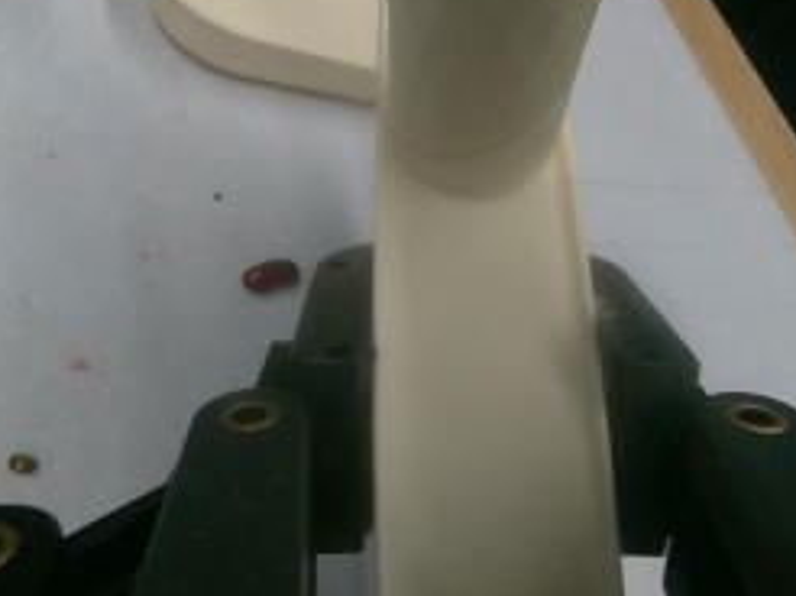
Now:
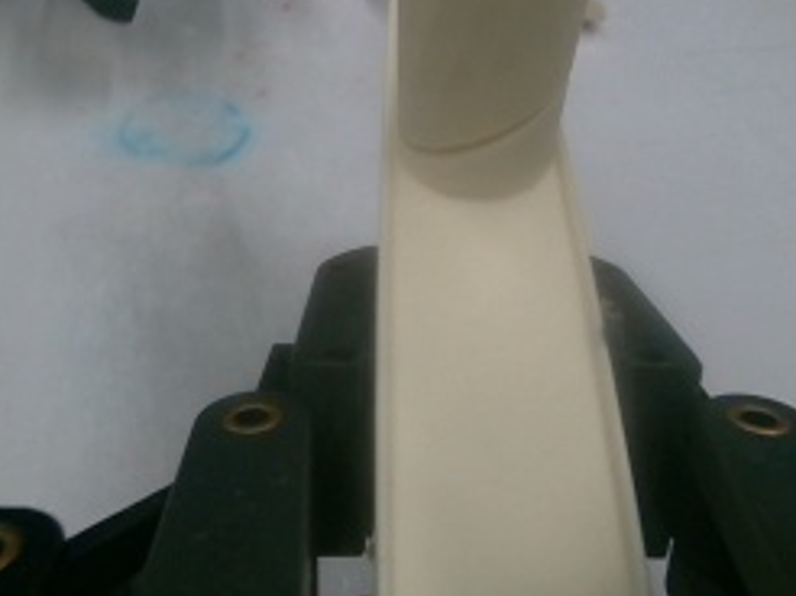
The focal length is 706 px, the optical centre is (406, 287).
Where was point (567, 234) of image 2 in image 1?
moved
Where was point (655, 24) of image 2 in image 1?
hidden
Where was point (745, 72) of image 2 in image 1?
[591, 219]
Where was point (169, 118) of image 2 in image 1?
out of view
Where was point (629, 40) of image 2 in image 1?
hidden
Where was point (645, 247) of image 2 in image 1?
hidden
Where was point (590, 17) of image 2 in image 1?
hidden
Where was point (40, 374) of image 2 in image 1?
out of view
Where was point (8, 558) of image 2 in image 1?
on the gripper
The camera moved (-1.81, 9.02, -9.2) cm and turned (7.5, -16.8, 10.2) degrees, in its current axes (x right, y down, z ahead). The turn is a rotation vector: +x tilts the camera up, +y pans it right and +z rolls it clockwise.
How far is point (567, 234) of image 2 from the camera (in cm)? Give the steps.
Match in image 1: it moved, so can't triangulate
Estimated depth ~ 9.4 cm
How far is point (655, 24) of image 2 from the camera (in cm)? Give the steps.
Match in image 1: hidden, so can't triangulate
Estimated depth ~ 35.4 cm
